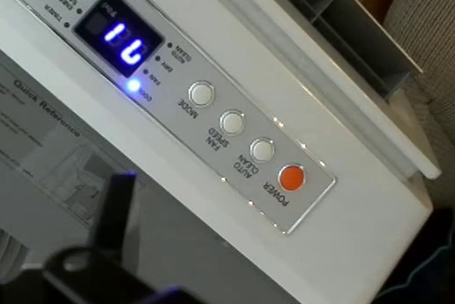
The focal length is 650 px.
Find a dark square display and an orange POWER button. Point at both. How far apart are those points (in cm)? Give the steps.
Dark square display: pixel (113, 30), depth ≈ 35.3 cm
Orange POWER button: pixel (293, 176), depth ≈ 38.8 cm
Difference across the image ≈ 13.3 cm
Depth difference = 38.8 − 35.3 = 3.5 cm
Total distance = √(difference across the image² + depth difference²) = √(13.3² + 3.5²) = 13.8 cm
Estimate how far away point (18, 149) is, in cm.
40.0
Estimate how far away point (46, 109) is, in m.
0.380
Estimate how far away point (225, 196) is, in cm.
38.4
